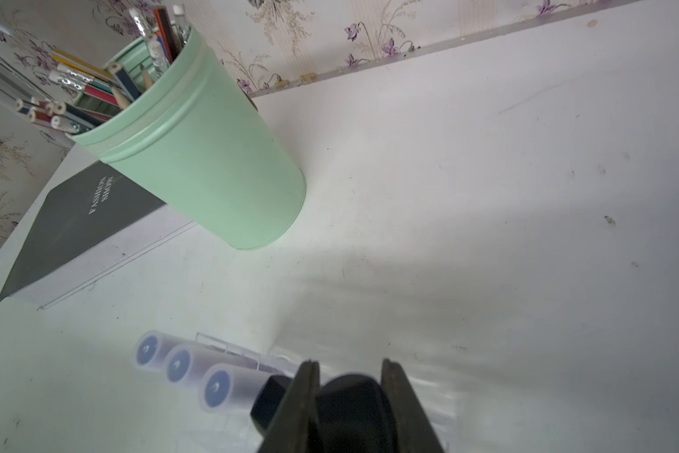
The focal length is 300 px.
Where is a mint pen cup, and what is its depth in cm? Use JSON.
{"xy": [190, 141], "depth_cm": 19.7}
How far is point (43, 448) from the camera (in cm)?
27.0
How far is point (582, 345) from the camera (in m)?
0.17
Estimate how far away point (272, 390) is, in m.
0.12
